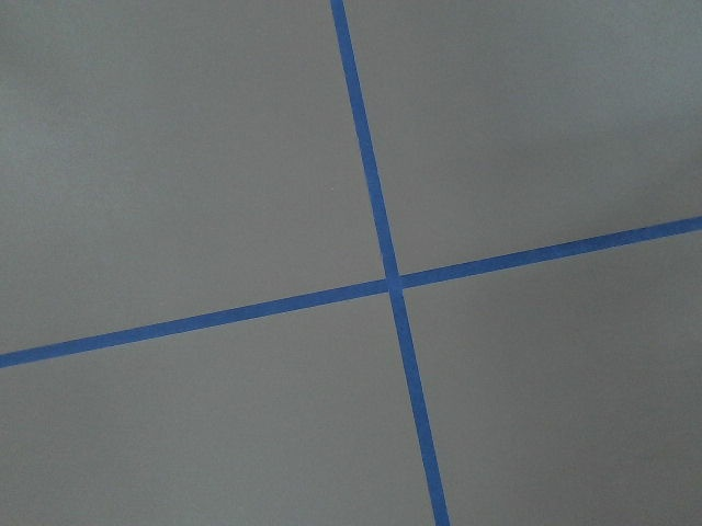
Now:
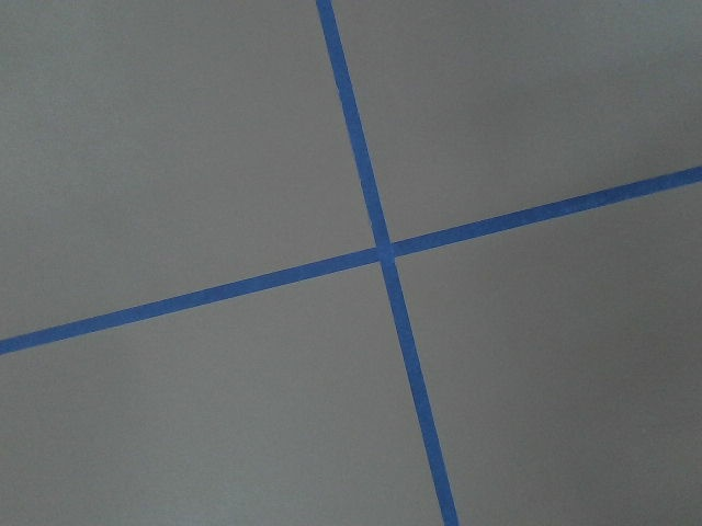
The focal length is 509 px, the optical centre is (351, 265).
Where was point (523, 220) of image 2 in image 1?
[520, 261]
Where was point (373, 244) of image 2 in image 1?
[383, 276]
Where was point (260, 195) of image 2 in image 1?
[282, 227]
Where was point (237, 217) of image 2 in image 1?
[260, 245]
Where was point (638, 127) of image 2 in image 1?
[622, 184]
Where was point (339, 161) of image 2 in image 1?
[356, 200]
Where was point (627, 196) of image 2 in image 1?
[613, 244]
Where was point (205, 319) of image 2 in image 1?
[223, 338]
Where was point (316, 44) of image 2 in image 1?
[341, 98]
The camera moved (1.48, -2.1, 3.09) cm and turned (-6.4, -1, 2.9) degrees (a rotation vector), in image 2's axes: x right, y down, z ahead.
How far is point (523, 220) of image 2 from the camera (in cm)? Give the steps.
Match in image 1: (520, 261)
Lens distortion: small
With the camera's turn undone = (520, 261) rotated by (6.4, 1, -2.9) degrees = (529, 195)
Disparity in y = 195 − 220 = -25 px
Pixels from centre = 195 − 265 = -70 px
Depth = (focal length × move down − pixels from centre × move ahead) / disparity = (509 × (-2.1) − (-70) × 3.09) / (-25) = (-1068.9 − (-216.3)) / (-25) = -852.6 / (-25) = 34.1 cm
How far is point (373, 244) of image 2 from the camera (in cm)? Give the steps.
Match in image 1: (383, 276)
Lens distortion: small
With the camera's turn undone = (383, 276) rotated by (6.4, 1, -2.9) degrees = (391, 217)
Disparity in y = 217 − 244 = -27 px
Pixels from centre = 217 − 265 = -48 px
Depth = (focal length × move down − pixels from centre × move ahead) / disparity = (509 × (-2.1) − (-48) × 3.09) / (-27) = (-1068.9 − (-148.32)) / (-27) = -920.58 / (-27) = 34.1 cm
